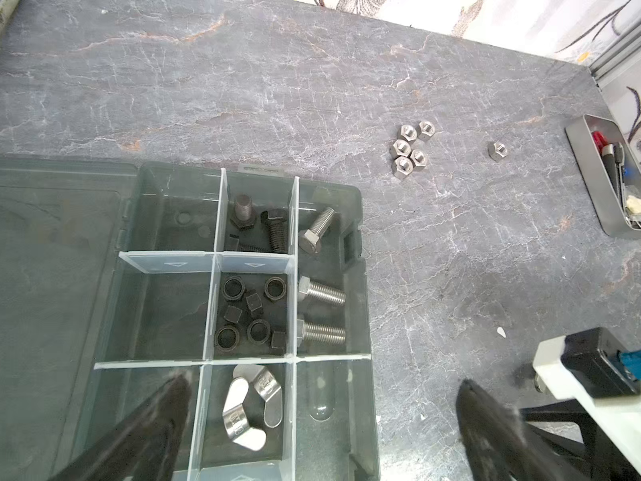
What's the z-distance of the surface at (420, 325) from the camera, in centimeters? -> Approx. 29.1 cm
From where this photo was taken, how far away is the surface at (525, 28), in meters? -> Approx. 0.526 m
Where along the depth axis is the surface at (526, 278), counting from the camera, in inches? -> Approx. 13.6 in
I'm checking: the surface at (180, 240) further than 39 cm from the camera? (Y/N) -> N
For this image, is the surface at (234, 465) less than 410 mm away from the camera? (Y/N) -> Y
